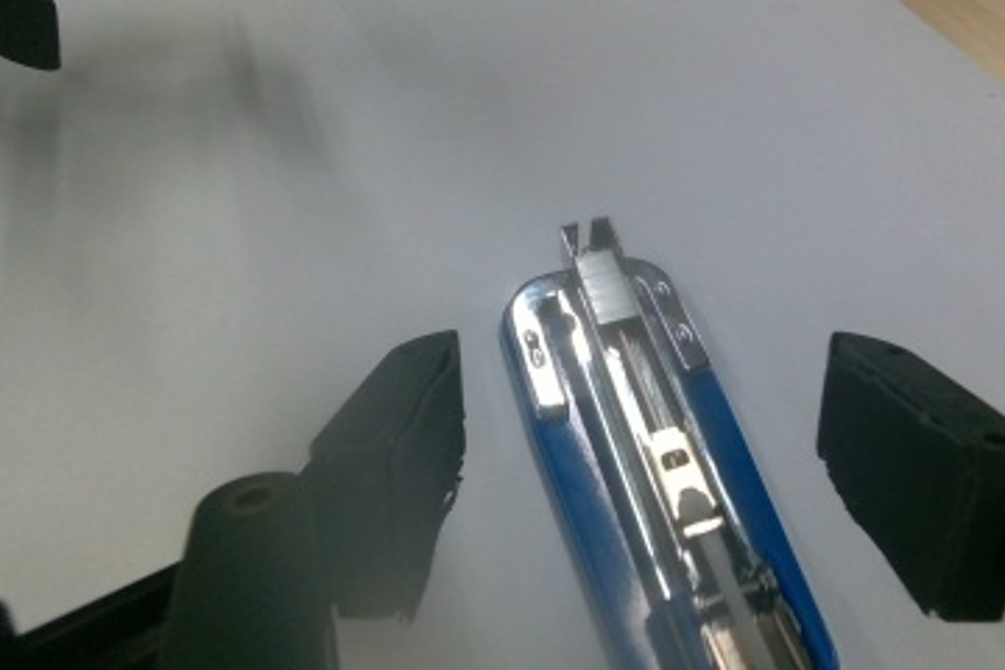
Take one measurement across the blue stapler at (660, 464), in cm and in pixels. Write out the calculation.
Real size ≈ 5.3 cm
Opposite edges: (559, 508), (738, 431)
Apparent size = √((738 - 559)² + (508 - 431)²) = 195 px
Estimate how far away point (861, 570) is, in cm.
15.8
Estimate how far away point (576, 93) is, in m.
0.275
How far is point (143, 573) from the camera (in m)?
0.156
